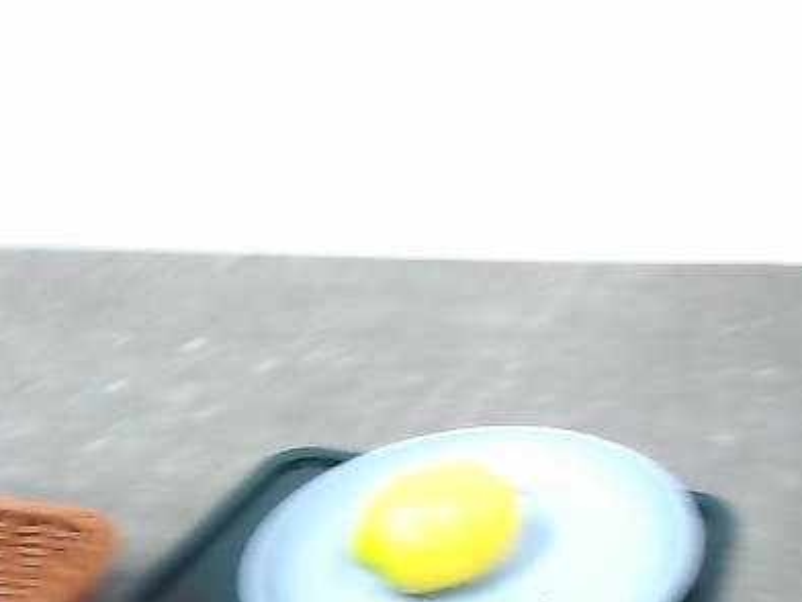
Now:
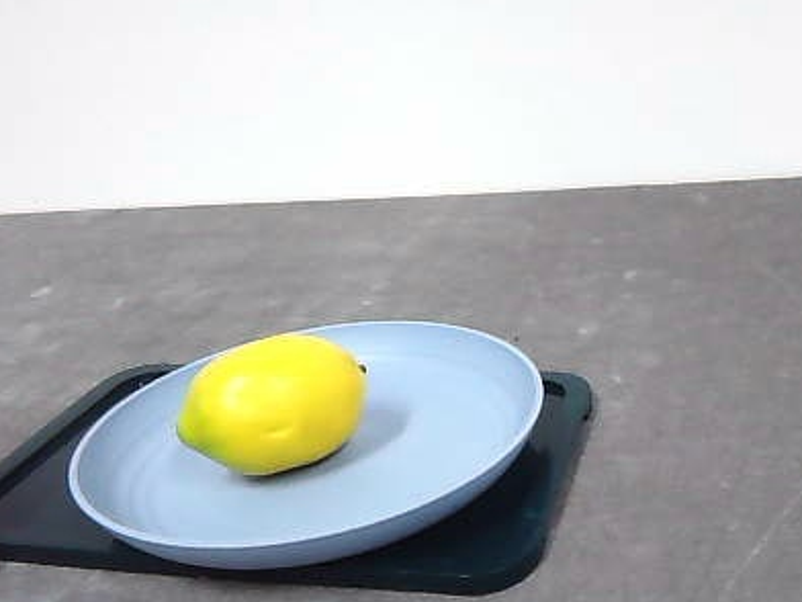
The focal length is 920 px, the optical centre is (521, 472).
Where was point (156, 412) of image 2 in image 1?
[318, 514]
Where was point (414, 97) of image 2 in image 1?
[552, 166]
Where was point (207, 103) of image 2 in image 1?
[351, 162]
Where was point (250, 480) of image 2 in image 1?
[407, 596]
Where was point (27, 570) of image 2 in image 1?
out of view
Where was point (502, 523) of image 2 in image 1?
out of view
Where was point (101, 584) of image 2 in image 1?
out of view
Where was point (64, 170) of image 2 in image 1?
[211, 216]
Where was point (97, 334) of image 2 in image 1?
[247, 401]
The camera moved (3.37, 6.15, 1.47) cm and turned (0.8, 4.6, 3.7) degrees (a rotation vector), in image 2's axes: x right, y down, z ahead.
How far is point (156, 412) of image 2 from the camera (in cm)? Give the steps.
Match in image 1: (318, 514)
Lens distortion: small
Corrected for the turn = (318, 514) rotated by (-0.8, -4.6, -3.7) degrees = (242, 544)
Shift in y = 544 - 412 = 132 px
Pixels from centre = 544 - 472 = 72 px
Depth = (focal length * move down - pixels from centre * move ahead) / shift = (920 * 6.15 - 72 * 1.47) / 132 = (5658 - 105.84) / 132 = 5552.16 / 132 = 42.1 cm
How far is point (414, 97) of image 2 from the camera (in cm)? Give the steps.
Match in image 1: (552, 166)
Lens distortion: small
Corrected for the turn = (552, 166) rotated by (-0.8, -4.6, -3.7) degrees = (459, 181)
Shift in y = 181 - 97 = 84 px
Pixels from centre = 181 - 472 = -291 px
Depth = (focal length * move down - pixels from centre * move ahead) / shift = (920 * 6.15 - (-291) * 1.47) / 84 = (5658 - (-427.77)) / 84 = 6085.77 / 84 = 72.4 cm
